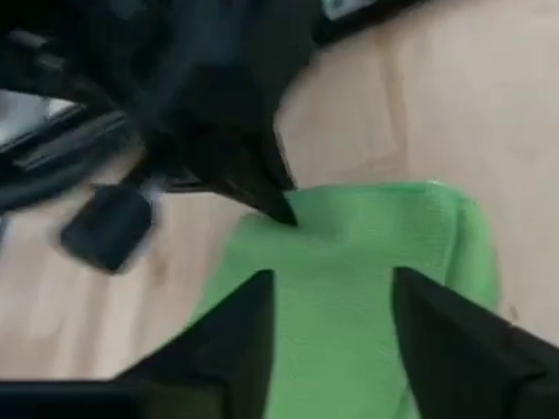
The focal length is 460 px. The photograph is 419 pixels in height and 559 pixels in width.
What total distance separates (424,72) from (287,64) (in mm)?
149

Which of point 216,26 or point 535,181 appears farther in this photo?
point 535,181

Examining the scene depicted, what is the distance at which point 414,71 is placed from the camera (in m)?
0.300

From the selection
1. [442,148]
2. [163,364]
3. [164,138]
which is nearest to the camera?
[163,364]

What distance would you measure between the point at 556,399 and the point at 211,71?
0.493 ft

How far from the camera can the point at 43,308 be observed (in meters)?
0.388

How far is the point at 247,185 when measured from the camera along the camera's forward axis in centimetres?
23.9

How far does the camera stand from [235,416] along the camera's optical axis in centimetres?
6.3

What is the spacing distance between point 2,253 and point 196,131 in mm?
368

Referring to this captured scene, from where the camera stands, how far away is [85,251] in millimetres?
177

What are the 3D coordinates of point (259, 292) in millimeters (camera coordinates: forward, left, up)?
(90, 4, -16)

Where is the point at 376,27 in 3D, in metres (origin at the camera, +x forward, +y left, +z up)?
(0.339, -0.072, 0.136)

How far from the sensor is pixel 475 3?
29.9 cm

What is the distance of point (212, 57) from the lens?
16.6cm

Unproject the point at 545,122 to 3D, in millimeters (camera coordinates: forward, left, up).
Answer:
(238, -141, 46)

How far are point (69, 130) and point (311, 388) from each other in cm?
37.6

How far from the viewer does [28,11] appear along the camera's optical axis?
0.518 ft

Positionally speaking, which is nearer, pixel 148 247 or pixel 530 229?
pixel 530 229

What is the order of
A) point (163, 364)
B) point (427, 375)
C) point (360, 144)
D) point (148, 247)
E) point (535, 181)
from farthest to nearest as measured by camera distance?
point (148, 247) > point (360, 144) > point (535, 181) > point (427, 375) > point (163, 364)

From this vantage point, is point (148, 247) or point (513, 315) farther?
point (148, 247)

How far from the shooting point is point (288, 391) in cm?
24.1

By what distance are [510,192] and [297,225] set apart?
0.118 metres

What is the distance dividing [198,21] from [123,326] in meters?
0.234
